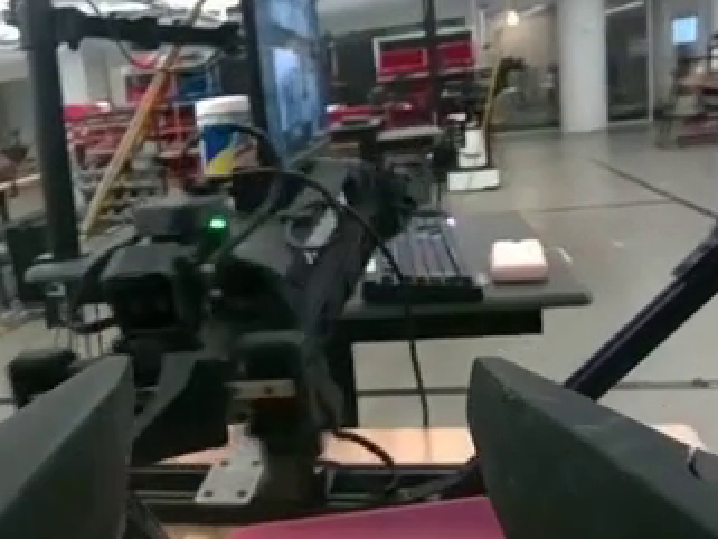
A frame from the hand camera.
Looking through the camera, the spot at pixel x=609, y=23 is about 509.3cm away.
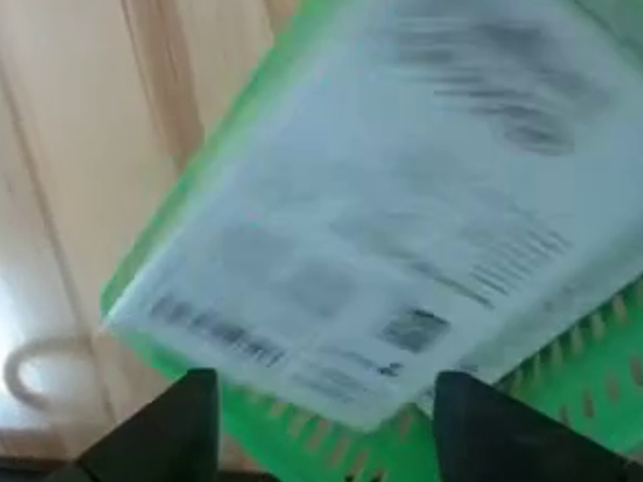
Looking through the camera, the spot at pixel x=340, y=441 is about 21.0cm away.
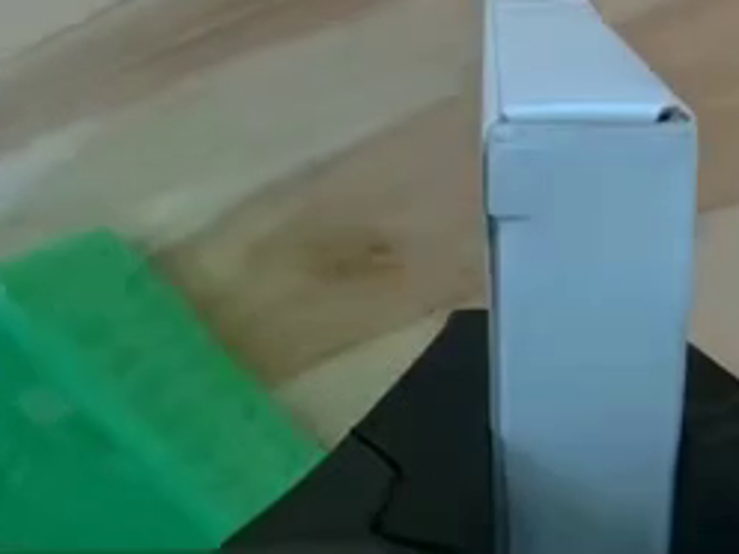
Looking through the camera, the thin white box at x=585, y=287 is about 6.8cm away.
